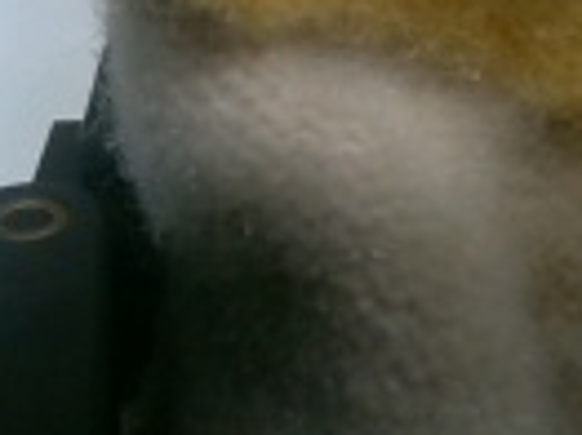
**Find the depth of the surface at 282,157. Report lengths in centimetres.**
I'd say 6.9cm.

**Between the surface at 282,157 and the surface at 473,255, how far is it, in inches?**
Around 0.6in, point to point.

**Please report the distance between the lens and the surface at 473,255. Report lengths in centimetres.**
It's 6.9cm away.

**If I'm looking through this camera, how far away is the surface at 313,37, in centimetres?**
It's about 6.8cm away.

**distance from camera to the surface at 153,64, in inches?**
2.9in.

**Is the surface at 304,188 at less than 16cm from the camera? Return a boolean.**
true

